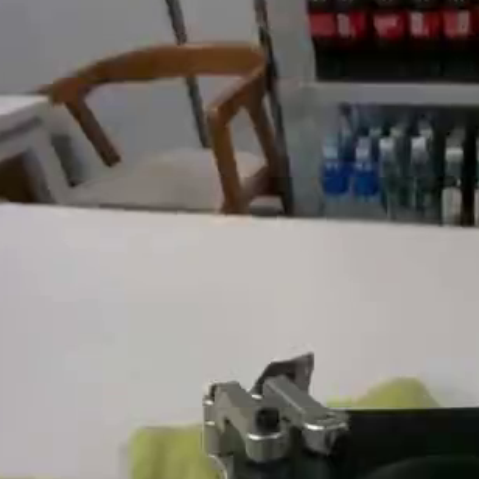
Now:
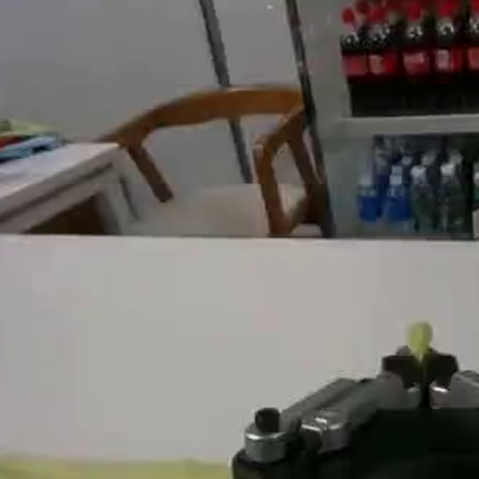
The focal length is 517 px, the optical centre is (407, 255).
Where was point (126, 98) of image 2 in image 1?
[70, 50]
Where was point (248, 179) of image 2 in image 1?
[204, 145]
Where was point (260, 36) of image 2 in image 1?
out of view
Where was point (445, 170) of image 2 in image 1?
[415, 144]
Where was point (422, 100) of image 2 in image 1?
[393, 67]
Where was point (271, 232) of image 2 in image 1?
[227, 203]
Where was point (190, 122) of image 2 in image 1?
[140, 79]
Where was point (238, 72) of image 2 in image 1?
[196, 28]
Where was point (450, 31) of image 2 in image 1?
out of view
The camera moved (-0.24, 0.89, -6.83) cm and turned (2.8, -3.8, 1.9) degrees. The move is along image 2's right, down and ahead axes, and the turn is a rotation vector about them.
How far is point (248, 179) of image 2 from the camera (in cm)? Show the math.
Same point in image 1: (204, 145)
Lens distortion: small
Without the rotation = (204, 145) rotated by (-2.8, 3.8, -1.9) degrees = (241, 179)
Disparity in x = 241 - 248 = -7 px, too small to triangulate
Estimated depth ~ 205.3 cm
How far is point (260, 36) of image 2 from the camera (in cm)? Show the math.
Same point in image 1: out of view, so can't triangulate
Estimated depth ~ 177.2 cm
